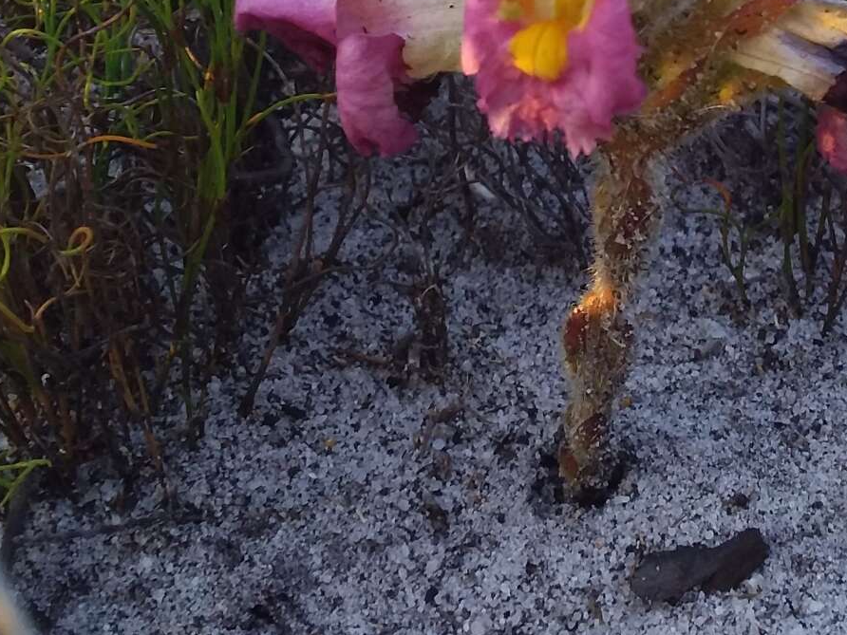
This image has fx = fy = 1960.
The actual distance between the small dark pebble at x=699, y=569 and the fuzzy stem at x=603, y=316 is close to 3.8 cm.
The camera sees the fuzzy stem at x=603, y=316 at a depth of 21.1 cm.
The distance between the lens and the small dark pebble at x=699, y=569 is 22.8 cm.
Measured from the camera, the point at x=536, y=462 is 24.1 cm away.
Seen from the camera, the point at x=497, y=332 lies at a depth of 25.7 cm.
